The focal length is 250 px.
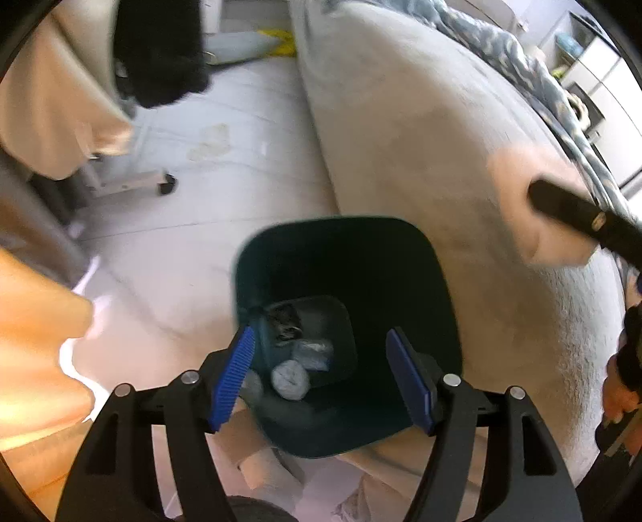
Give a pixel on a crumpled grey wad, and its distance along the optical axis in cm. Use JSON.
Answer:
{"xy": [289, 378], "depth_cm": 38.7}

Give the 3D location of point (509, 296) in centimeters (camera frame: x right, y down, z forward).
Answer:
(16.9, 2.7, 17.0)

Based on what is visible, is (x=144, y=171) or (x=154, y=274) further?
(x=144, y=171)

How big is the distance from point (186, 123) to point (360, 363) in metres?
0.823

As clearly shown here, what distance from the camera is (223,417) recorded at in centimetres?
6.7

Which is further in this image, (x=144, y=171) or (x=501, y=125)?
(x=144, y=171)

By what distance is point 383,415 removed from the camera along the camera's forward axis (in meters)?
0.239

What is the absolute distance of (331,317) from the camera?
0.486 metres

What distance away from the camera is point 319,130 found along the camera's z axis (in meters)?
0.554

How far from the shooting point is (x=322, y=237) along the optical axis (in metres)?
0.277

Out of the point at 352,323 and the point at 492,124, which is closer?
the point at 492,124

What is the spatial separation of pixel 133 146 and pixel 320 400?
810mm

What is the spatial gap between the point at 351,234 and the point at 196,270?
1.149 ft

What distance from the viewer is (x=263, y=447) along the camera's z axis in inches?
14.86

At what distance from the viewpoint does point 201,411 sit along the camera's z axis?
0.061 meters

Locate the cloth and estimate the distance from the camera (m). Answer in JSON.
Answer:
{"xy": [519, 182], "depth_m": 0.165}

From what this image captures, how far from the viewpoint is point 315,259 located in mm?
336

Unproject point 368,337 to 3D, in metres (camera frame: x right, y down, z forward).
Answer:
(0.092, 0.133, 0.436)

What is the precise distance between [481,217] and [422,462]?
10.80 inches

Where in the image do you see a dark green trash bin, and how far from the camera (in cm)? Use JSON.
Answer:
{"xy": [441, 305], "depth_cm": 25.2}
